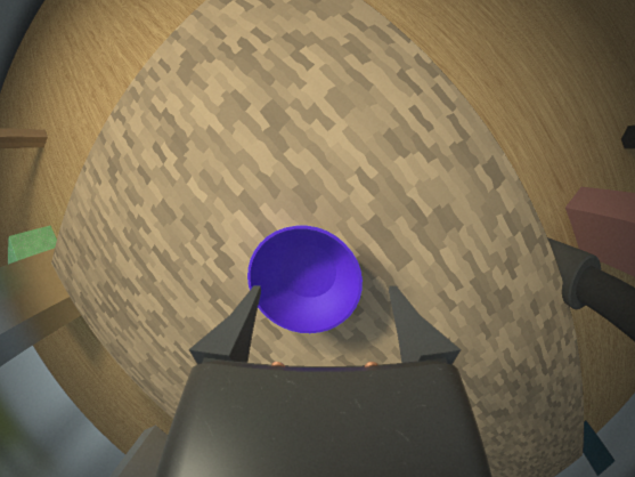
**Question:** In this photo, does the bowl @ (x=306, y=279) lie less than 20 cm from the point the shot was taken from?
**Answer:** No.

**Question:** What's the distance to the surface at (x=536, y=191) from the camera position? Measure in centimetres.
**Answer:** 85.3 cm.

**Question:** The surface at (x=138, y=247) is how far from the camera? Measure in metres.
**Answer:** 0.316 m.

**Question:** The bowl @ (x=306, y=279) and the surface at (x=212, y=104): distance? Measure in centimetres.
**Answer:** 23.7 cm.

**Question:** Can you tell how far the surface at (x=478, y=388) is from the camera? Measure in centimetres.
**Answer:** 30.5 cm.

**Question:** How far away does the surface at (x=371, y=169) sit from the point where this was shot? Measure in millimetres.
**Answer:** 260 mm.

